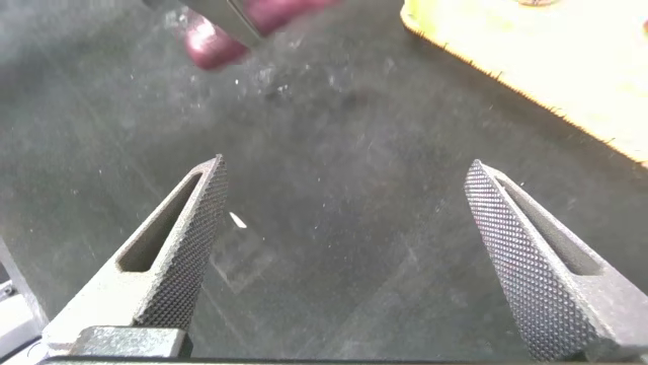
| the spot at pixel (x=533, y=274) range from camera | 90 millimetres |
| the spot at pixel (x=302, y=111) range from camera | 340 millimetres |
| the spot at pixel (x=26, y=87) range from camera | 406 millimetres |
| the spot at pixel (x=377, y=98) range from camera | 332 millimetres |
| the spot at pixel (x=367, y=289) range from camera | 272 millimetres |
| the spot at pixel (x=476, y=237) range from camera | 272 millimetres |
